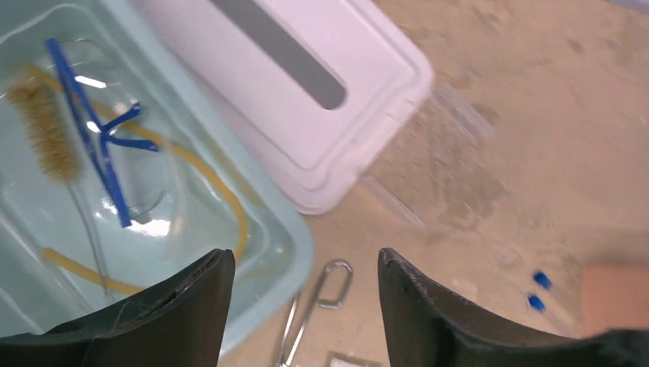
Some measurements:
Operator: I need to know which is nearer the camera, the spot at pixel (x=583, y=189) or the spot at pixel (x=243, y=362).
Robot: spot at pixel (x=243, y=362)
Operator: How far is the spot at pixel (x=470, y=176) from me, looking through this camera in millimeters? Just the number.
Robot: 415
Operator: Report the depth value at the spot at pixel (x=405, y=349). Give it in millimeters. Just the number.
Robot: 100
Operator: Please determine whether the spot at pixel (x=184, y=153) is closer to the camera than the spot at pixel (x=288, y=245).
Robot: No.
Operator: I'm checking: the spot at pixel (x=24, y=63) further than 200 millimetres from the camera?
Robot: Yes.
